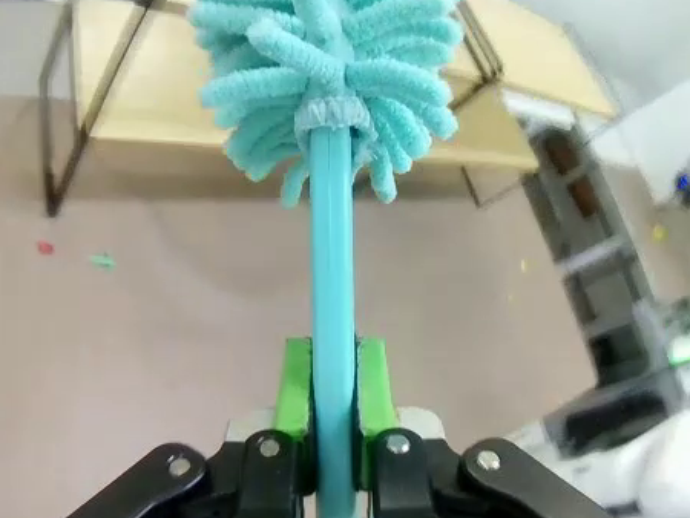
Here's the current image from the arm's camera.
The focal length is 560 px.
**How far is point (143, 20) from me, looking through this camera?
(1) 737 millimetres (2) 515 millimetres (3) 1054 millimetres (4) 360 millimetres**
(4) 360 millimetres

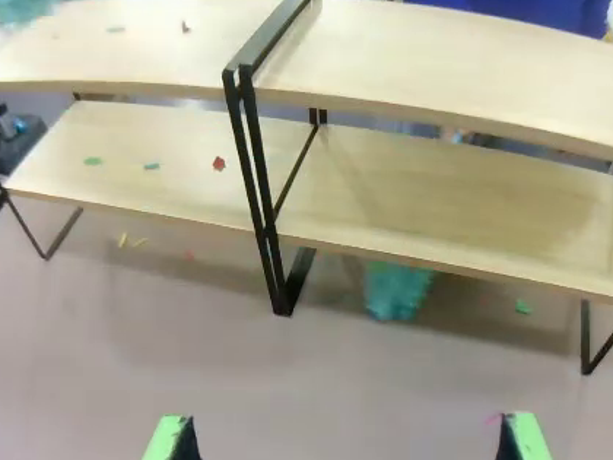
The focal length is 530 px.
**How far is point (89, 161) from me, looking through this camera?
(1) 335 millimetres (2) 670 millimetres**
(2) 670 millimetres

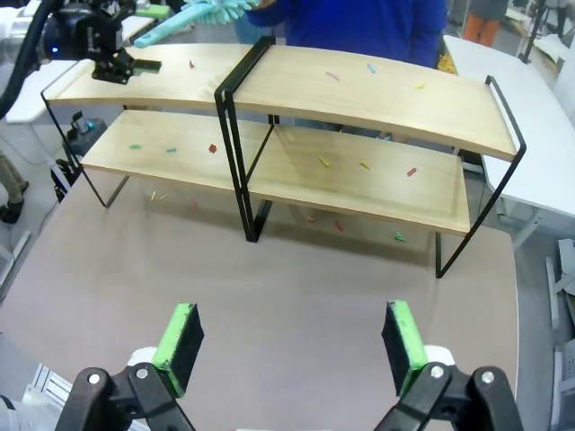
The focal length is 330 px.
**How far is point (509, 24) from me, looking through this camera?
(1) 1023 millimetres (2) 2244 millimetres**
(2) 2244 millimetres

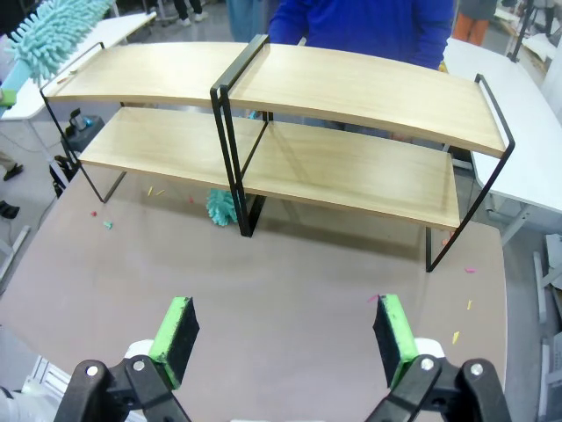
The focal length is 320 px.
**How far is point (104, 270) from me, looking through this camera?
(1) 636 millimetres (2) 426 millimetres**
(1) 636 millimetres

